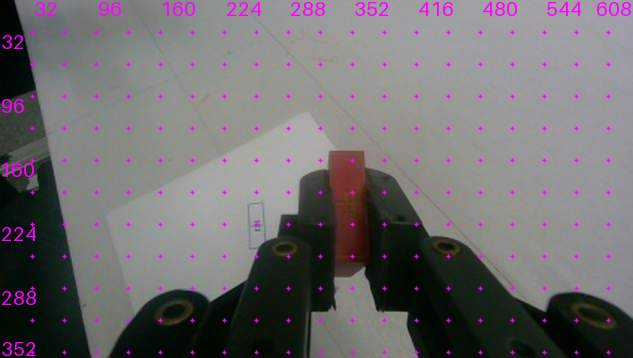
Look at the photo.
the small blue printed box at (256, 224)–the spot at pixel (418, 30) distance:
21.9 cm.
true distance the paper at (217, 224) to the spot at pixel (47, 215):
19.9 cm.
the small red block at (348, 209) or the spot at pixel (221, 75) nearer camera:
The small red block at (348, 209).
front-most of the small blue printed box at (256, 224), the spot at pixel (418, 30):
The small blue printed box at (256, 224).
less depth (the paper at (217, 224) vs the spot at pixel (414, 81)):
The paper at (217, 224).
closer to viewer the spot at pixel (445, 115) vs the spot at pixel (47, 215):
The spot at pixel (445, 115).
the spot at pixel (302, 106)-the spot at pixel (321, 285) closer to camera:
The spot at pixel (321, 285).
